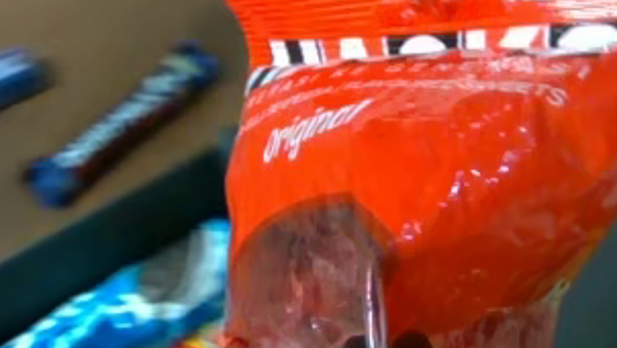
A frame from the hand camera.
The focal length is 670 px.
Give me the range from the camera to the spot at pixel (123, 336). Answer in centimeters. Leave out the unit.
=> 34.1
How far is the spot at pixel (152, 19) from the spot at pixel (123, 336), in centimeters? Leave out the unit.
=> 29.8
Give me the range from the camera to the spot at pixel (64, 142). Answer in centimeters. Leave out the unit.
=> 48.1
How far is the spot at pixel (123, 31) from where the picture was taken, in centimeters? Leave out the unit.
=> 54.9
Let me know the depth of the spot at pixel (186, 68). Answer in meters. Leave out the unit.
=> 0.473
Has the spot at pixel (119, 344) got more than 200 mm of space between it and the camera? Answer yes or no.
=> Yes.
